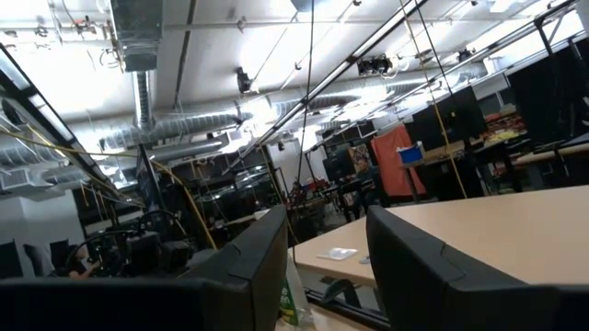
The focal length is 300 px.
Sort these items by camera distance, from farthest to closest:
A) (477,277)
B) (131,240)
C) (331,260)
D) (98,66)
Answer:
1. (98,66)
2. (331,260)
3. (131,240)
4. (477,277)

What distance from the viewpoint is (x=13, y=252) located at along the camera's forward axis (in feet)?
10.006

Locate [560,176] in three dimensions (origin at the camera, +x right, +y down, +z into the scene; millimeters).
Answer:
(1691, 58, 1878)

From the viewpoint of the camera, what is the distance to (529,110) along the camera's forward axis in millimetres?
2114

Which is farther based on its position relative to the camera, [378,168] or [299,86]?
[299,86]

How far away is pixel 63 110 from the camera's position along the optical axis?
331.7 centimetres

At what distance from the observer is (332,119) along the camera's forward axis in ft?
17.325

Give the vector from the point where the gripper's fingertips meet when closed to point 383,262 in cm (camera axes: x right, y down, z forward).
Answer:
(1.6, 1.0, -2.1)

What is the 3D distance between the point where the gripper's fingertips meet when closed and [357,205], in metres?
4.336

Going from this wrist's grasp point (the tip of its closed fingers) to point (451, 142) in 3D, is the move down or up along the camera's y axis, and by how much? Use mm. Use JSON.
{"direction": "up", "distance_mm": 227}

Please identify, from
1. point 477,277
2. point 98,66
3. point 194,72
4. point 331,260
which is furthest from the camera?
point 194,72

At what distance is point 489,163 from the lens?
2.473m

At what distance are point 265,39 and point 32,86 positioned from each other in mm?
2236

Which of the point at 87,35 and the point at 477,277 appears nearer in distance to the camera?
the point at 477,277

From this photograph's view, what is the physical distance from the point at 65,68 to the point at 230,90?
2.023m

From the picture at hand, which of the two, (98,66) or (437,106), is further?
(98,66)

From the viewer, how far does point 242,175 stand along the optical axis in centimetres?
520.0

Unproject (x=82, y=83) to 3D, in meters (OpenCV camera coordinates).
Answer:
(-2.159, -0.848, 2.986)

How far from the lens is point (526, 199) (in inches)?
35.57

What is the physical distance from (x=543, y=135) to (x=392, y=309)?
261.3cm

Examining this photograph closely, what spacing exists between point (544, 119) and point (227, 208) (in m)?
4.196

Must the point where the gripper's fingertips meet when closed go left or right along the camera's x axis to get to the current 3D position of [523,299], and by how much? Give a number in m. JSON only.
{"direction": "right", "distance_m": 0.021}

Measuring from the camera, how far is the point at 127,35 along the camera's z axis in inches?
85.01

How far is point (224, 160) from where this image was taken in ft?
17.092

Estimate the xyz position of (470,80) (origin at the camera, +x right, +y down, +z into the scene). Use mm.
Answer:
(2936, -1451, 4955)

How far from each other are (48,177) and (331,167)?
151.52 inches

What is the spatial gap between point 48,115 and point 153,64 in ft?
2.937
